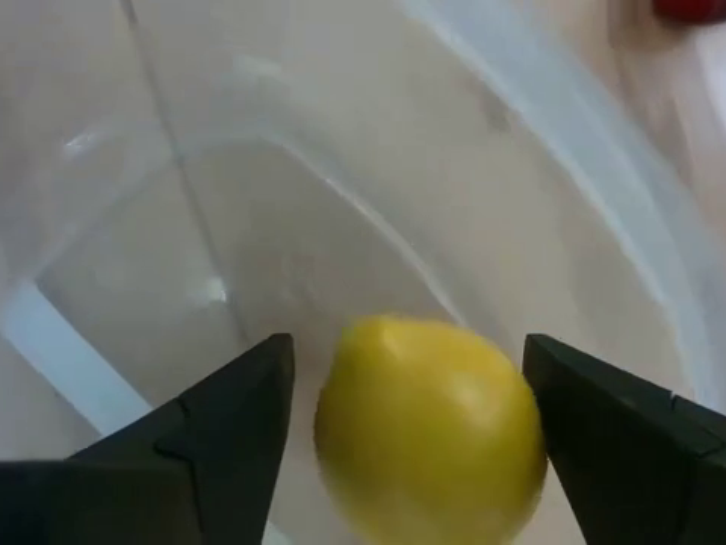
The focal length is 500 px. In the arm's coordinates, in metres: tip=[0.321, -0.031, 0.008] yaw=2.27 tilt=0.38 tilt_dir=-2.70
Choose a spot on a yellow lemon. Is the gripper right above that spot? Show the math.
Yellow lemon: at (433, 424)
Going straight down, the gripper lands at: (423, 354)
Error right in the image ≈ -0.004 m
Error up in the image ≈ -0.007 m
Image right, in the arm's axes = (cos(yaw), sin(yaw)) = (cos(2.27), sin(2.27)) = (-0.644, 0.765)
Image up, in the arm's axes = (-sin(yaw), cos(yaw)) = (-0.765, -0.644)
Move = error right × image right + error up × image up = -0.004 × (-0.644, 0.765) + (-0.007) × (-0.765, -0.644) = (0.008, 0.001) m
Goal = tip + move = (0.321, -0.031) + (0.008, 0.001) = (0.329, -0.030) m
Length of the move = √(0.008² + 0.001²) = 0.008 m
Lined up (within 0.02 m)? 0.008 < 0.02, so yes
